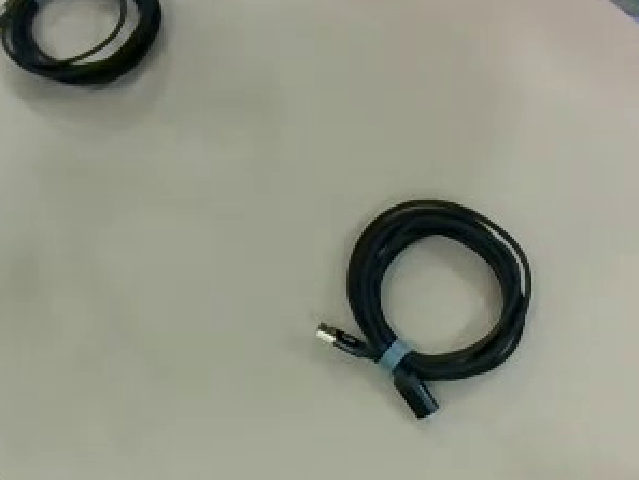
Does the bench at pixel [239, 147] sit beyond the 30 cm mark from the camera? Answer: yes
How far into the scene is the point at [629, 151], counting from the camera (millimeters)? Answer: Around 573 mm.
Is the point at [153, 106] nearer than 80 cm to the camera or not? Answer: yes
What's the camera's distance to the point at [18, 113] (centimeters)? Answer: 56.8 cm, roughly.
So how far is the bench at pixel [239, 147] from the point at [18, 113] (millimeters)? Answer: It comes to 176 mm.
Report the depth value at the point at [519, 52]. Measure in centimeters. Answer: It's roughly 59.6 cm from the lens.
